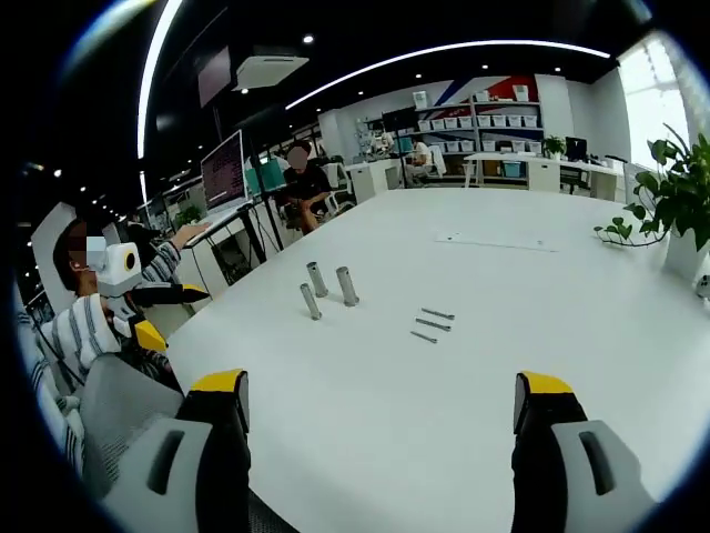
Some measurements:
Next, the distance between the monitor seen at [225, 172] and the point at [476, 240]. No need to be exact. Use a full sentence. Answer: The vector from the monitor seen at [225, 172] to the point at [476, 240] has a length of 806 millimetres.
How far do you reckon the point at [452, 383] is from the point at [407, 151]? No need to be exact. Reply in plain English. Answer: Straight-line distance, the point at [452, 383] to the point at [407, 151]: 4239 millimetres.
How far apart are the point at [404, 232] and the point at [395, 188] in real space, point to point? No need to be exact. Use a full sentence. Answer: The actual distance between the point at [404, 232] and the point at [395, 188] is close to 3667 millimetres.
